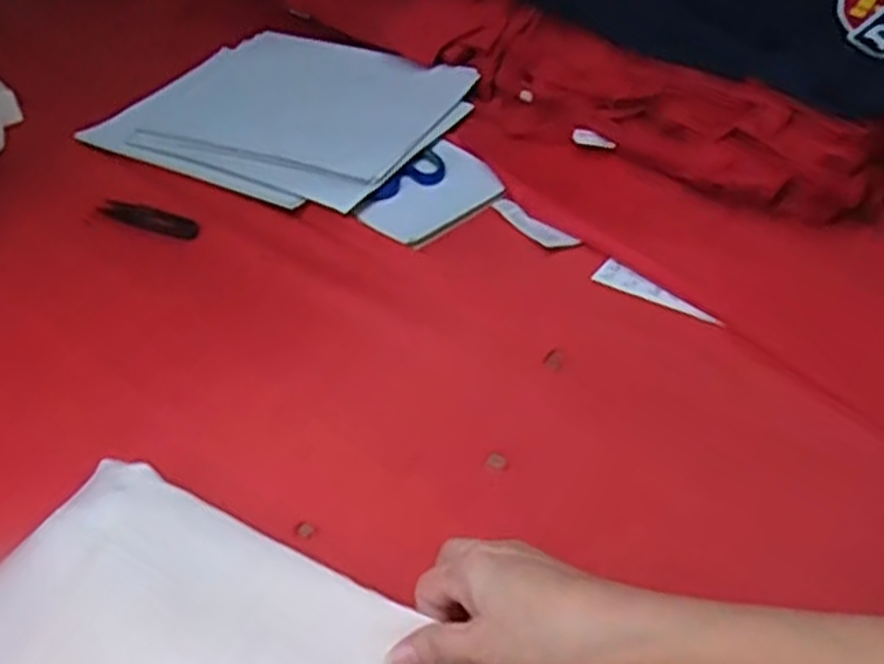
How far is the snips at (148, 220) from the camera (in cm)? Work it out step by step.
Edge pixels: (100, 206), (199, 233)
True span ≈ 8.4 cm
Span in pixels = √((199 − 100)² + (233 − 206)²) = 103 px
Focal length ≈ 910 px
Distance = focal length × true span / span in pixels = 910 × 8.4 / 103 = 74.2 cm
